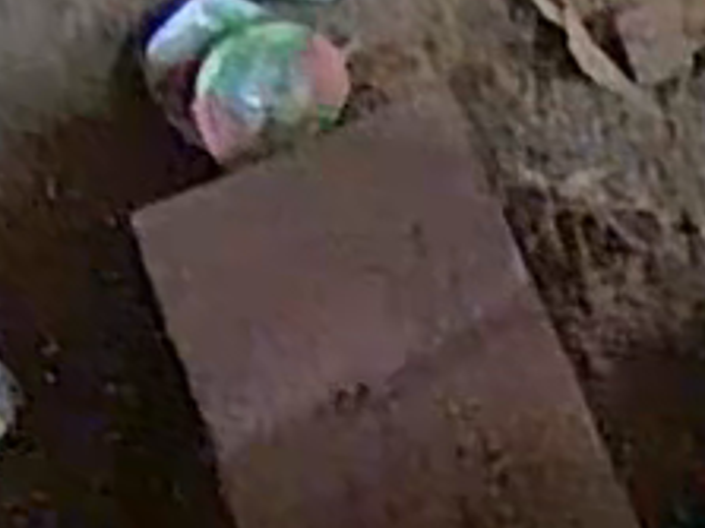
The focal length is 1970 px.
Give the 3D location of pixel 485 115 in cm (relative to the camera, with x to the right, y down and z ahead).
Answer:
(5.7, -6.4, 84.6)

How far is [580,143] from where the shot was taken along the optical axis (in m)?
0.846

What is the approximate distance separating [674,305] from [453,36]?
174 mm

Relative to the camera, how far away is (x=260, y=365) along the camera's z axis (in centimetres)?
76.9

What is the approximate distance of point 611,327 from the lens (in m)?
0.814

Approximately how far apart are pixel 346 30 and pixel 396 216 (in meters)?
0.133

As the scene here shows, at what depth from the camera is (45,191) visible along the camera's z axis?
913 millimetres

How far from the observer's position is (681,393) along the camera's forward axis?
81.1 centimetres

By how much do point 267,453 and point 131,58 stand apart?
255 millimetres

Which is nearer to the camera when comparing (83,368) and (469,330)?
(469,330)

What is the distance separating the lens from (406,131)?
83.2cm

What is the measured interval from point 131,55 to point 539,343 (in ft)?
0.849

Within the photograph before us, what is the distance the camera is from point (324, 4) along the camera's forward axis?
0.915 m

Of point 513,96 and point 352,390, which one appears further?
point 513,96

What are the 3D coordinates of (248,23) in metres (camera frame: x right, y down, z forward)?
(-0.044, -0.104, 0.874)

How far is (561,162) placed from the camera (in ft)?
2.760

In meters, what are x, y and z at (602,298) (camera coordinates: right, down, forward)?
(0.104, 0.014, 0.817)

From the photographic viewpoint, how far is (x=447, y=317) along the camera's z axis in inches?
31.28

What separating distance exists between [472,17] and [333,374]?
222 millimetres

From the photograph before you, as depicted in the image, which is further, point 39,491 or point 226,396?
point 39,491

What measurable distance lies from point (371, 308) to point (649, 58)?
0.613 feet
